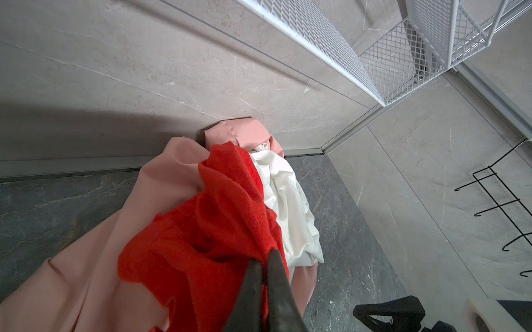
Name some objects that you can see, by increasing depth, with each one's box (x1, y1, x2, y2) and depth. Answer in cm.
1. pink fabric: [0, 137, 209, 332]; 17.3 cm
2. white cloth: [250, 150, 324, 279]; 30.0 cm
3. pink fabric: [291, 262, 318, 317]; 31.4 cm
4. pink fabric: [205, 118, 284, 157]; 34.7 cm

